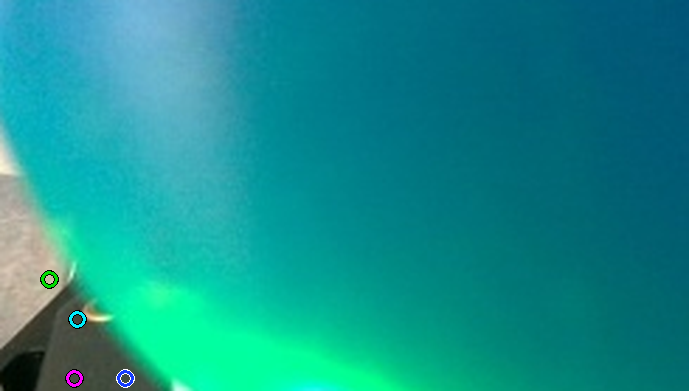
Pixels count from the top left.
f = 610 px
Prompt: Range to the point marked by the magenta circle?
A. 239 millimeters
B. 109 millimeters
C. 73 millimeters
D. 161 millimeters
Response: C. 73 millimeters

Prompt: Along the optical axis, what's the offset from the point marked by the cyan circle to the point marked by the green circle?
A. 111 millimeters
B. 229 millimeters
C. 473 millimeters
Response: B. 229 millimeters

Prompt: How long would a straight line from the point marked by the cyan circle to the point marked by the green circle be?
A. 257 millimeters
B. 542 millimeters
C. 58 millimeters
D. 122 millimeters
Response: A. 257 millimeters

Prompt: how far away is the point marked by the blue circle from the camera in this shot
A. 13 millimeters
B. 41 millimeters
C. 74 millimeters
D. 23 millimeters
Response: C. 74 millimeters

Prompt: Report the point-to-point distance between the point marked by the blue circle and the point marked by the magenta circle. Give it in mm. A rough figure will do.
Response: 6 millimeters.

